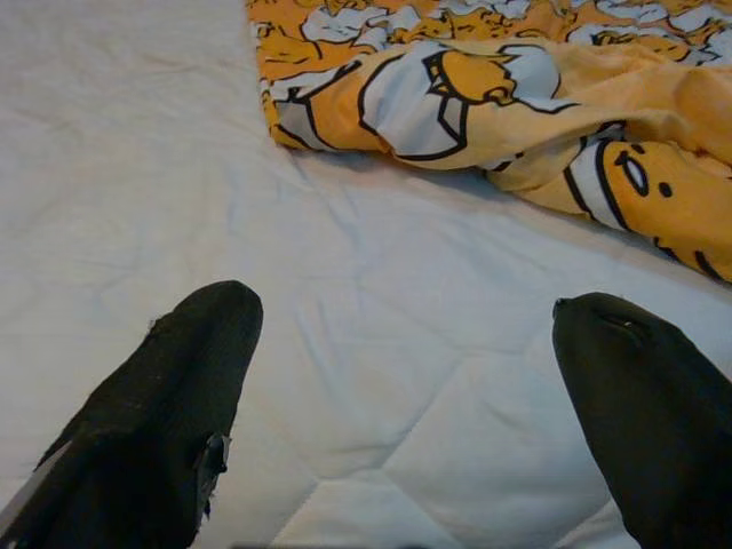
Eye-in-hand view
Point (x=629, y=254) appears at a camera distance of 34.4 centimetres.
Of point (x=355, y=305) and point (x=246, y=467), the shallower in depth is point (x=246, y=467).
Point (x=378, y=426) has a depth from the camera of 26.9 centimetres.
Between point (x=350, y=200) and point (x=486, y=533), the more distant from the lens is point (x=350, y=200).
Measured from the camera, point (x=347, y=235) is 36.8 centimetres away.
